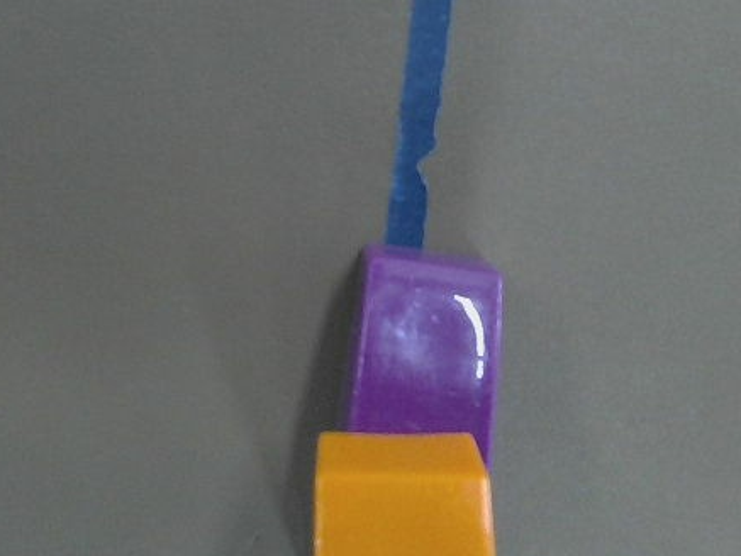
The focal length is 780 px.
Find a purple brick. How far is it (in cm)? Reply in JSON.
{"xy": [426, 365], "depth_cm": 16.8}
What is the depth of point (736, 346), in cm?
19.8
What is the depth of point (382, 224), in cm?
19.5
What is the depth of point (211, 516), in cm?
20.2
